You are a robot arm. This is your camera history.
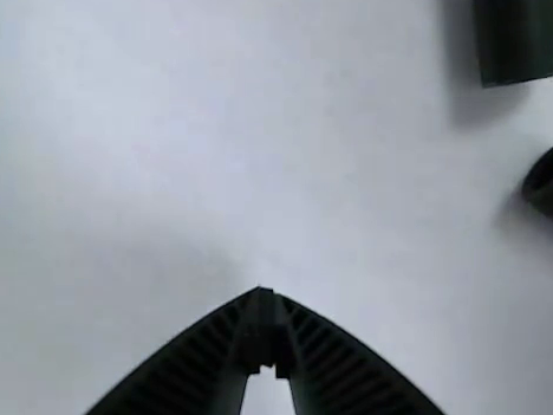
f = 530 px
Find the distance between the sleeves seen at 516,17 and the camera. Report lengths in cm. Approx. 11.5 cm
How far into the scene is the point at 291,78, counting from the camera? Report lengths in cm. Approx. 13.6 cm
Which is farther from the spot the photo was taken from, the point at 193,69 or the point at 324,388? The point at 193,69
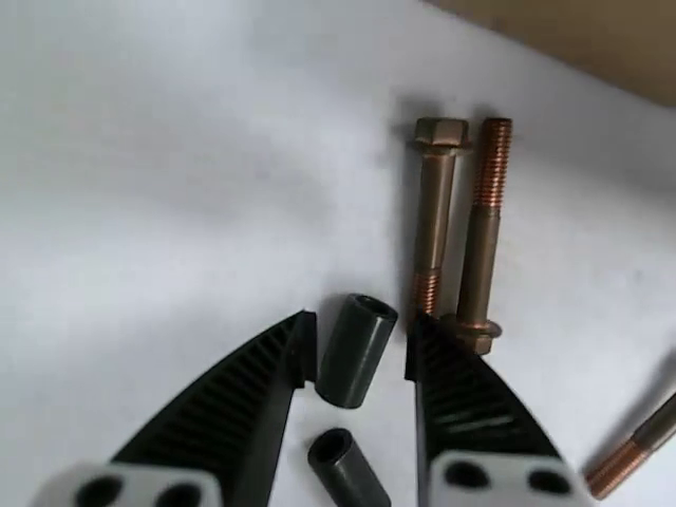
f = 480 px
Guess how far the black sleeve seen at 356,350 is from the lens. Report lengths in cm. Approx. 15.1 cm
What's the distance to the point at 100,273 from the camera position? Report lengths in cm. Approx. 15.4 cm
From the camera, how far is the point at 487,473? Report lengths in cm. Approx. 7.5 cm
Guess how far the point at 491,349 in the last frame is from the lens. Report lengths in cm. Approx. 17.1 cm
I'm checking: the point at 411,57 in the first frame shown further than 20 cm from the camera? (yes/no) No
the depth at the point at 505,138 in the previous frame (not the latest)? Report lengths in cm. Approx. 13.2 cm
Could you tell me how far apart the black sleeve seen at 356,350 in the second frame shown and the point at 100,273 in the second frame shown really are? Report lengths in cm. Approx. 8.6 cm
